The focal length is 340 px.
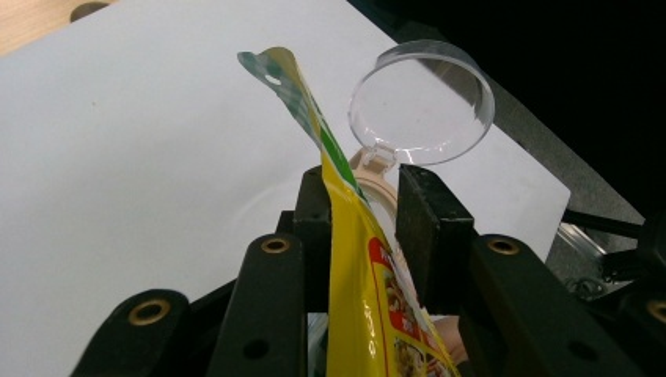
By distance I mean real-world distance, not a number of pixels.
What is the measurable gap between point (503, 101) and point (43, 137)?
4.683 feet

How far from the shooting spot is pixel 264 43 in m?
0.363

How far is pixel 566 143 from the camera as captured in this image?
126.8 centimetres

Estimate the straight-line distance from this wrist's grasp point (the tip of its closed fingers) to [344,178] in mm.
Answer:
17

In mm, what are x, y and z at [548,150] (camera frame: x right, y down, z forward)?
(878, -158, 1378)

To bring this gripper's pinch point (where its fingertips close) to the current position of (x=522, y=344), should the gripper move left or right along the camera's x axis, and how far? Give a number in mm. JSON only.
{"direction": "right", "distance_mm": 20}

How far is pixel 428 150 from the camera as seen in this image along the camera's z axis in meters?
0.219

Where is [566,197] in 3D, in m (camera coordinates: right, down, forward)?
(0.287, 0.010, 0.417)

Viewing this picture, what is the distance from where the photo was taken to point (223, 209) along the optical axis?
28.8 cm

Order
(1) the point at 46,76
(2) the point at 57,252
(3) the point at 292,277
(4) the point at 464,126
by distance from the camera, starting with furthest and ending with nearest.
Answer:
(1) the point at 46,76
(2) the point at 57,252
(4) the point at 464,126
(3) the point at 292,277

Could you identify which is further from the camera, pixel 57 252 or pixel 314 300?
pixel 57 252

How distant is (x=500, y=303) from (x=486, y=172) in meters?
0.366

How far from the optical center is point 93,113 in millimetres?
282

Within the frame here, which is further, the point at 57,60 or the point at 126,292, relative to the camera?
the point at 57,60

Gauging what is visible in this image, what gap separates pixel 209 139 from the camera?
0.306 m

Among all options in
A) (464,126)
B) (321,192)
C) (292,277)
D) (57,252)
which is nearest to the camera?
(292,277)

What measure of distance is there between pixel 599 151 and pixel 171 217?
1.452 meters

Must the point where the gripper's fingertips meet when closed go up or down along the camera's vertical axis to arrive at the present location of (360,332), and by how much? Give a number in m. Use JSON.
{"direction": "down", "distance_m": 0.026}

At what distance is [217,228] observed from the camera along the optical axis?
0.921 ft

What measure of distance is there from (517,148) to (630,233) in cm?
110.5

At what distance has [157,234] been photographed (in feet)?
0.870

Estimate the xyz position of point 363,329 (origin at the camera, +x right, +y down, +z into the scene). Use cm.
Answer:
(0.6, 2.8, 6.7)

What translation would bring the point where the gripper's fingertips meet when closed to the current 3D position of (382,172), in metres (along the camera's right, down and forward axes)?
(0.024, -0.014, 0.124)

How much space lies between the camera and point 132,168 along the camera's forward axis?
0.277m

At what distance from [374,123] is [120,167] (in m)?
0.209

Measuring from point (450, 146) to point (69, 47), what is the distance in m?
0.329

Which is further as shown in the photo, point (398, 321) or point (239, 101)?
point (239, 101)
